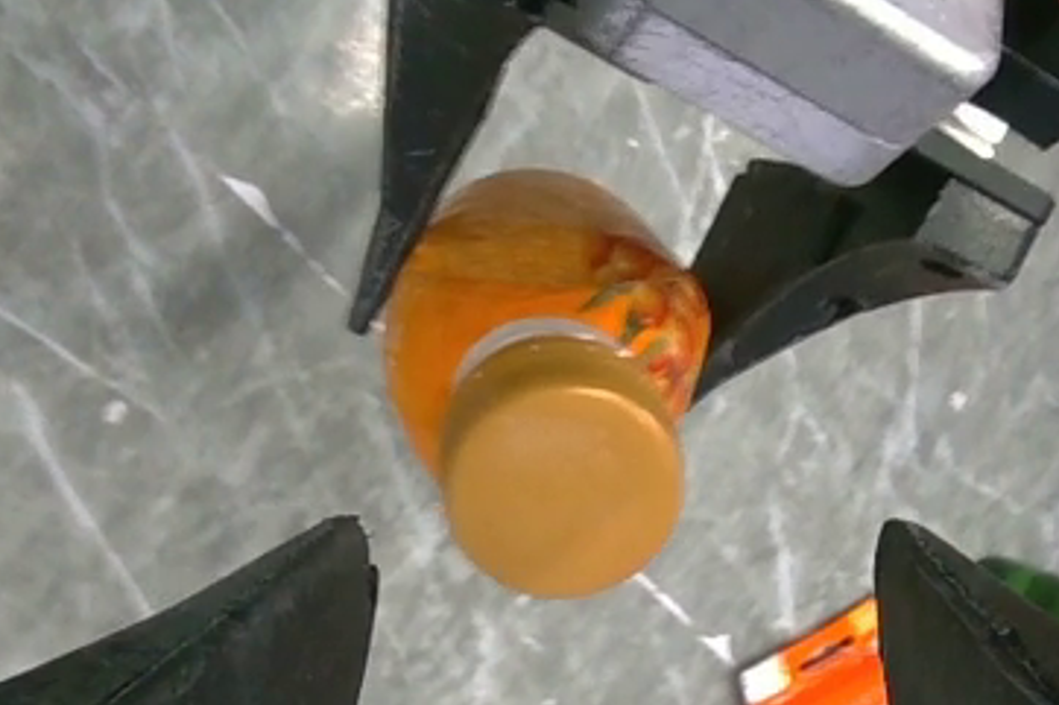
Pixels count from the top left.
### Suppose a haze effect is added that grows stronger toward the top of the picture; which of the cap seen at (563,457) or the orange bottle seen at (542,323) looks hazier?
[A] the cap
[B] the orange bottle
[B] the orange bottle

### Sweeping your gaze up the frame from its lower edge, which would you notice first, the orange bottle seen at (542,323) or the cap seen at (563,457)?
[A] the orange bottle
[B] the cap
[B] the cap

